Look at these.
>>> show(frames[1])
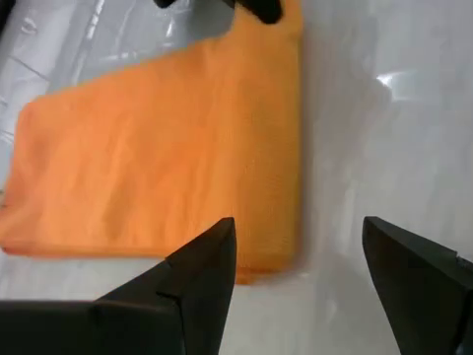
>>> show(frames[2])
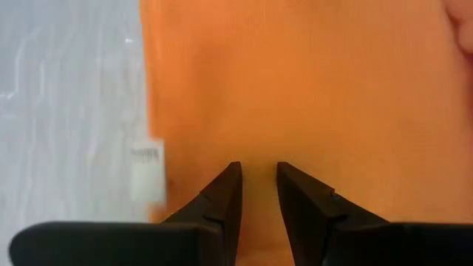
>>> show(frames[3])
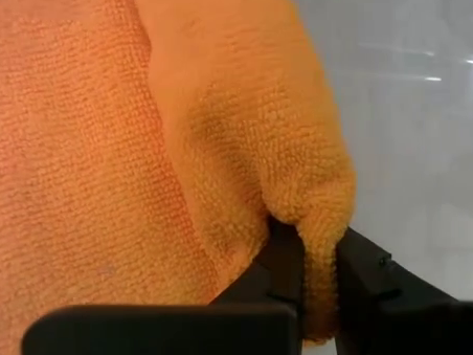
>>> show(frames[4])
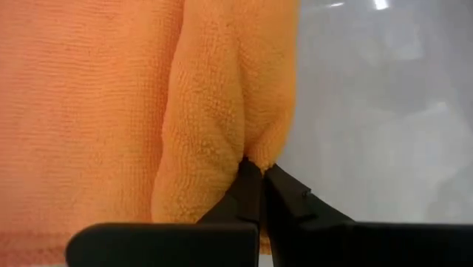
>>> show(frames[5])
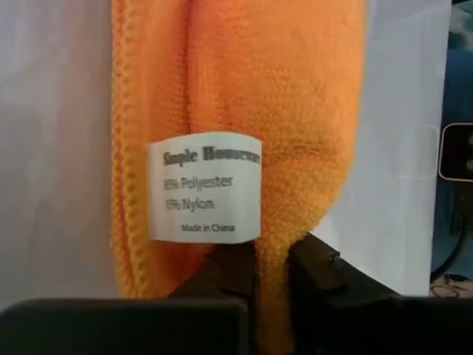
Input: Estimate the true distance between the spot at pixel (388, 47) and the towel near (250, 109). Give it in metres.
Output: 0.125 m
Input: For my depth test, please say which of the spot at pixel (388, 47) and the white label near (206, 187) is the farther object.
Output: the spot at pixel (388, 47)
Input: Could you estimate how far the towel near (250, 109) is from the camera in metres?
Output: 0.087 m
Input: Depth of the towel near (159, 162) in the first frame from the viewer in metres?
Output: 0.220 m
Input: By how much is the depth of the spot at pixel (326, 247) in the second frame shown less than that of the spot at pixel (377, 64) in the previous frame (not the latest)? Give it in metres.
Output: 0.070 m
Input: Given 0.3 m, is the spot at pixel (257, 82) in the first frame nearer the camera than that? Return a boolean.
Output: true
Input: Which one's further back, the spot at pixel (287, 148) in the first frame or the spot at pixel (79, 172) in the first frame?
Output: the spot at pixel (79, 172) in the first frame
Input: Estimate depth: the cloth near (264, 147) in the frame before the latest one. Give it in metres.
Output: 0.103 m
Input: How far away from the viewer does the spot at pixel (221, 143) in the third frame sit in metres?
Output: 0.094 m
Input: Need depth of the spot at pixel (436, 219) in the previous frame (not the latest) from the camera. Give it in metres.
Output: 0.128 m
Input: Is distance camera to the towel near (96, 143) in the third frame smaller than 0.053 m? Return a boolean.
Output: false
